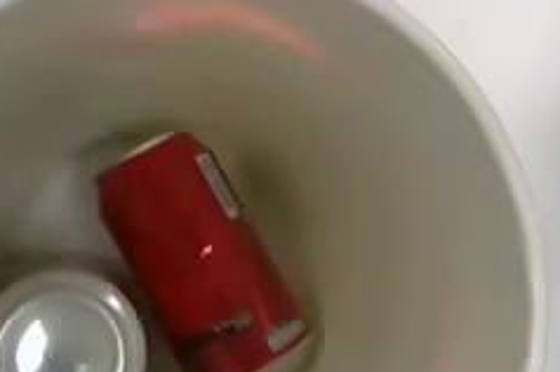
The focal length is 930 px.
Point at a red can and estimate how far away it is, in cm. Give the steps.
Location: (180, 227)
Edges: (146, 292), (254, 235)
Apparent size = sqrt((254 - 146)**2 + (292 - 235)**2) = 122 px
Physical size ~ 5.5 cm
Depth = focal length * physical size / apparent size = 930 * 5.5 / 122 = 41.9 cm
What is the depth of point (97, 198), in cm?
45.1
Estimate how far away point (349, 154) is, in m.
0.371
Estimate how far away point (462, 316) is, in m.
0.312
